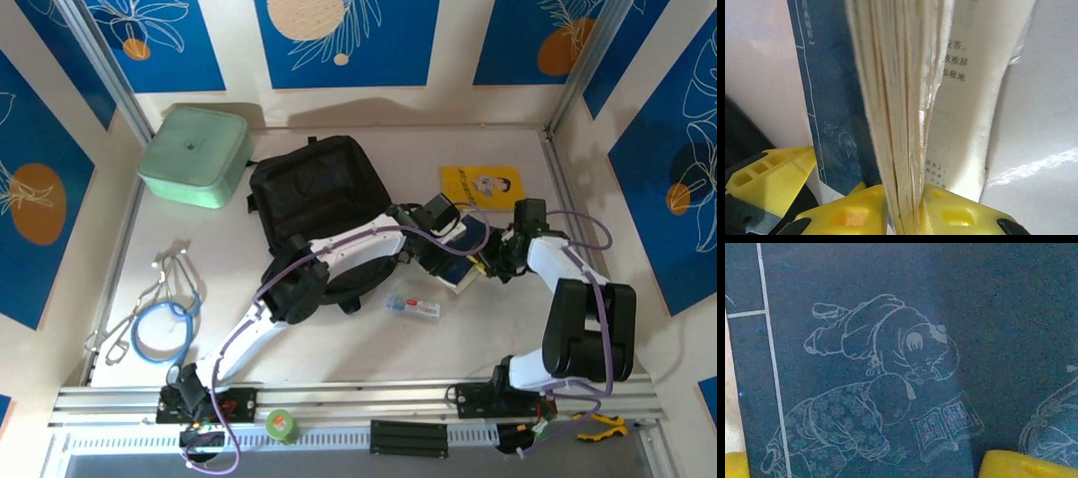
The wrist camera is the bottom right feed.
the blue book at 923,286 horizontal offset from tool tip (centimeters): 1.2 to the right
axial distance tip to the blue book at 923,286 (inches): 0.6
